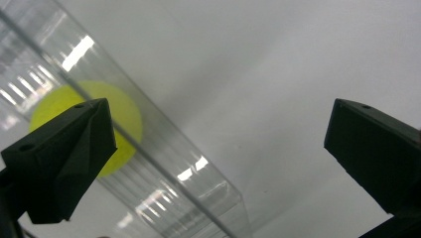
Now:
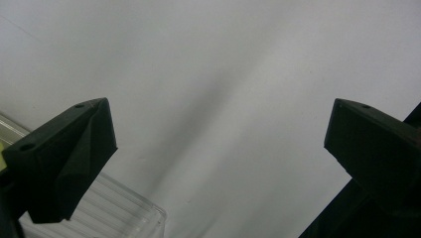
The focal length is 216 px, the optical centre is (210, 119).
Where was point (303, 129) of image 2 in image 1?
hidden
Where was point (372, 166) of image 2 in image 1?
on the gripper
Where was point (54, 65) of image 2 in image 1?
[189, 50]
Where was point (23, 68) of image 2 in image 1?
[163, 48]
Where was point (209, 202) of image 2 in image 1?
[281, 195]
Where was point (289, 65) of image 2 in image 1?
[391, 91]
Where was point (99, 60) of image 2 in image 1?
[228, 54]
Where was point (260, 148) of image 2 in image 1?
hidden
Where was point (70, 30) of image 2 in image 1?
[212, 22]
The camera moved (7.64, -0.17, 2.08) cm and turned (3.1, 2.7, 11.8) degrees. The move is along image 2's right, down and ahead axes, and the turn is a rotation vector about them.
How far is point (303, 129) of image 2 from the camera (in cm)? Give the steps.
Same point in image 1: hidden, so can't triangulate
Estimated depth ≈ 18.3 cm
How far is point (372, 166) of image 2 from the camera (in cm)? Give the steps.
Same point in image 1: it moves with the camera, so can't triangulate
Estimated depth ≈ 6.9 cm
